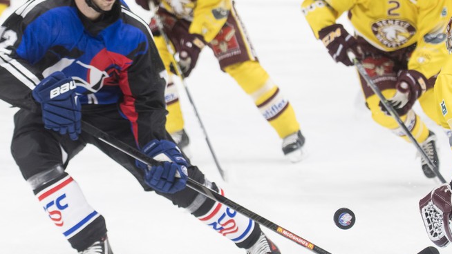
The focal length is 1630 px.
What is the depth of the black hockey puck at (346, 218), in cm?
463.3
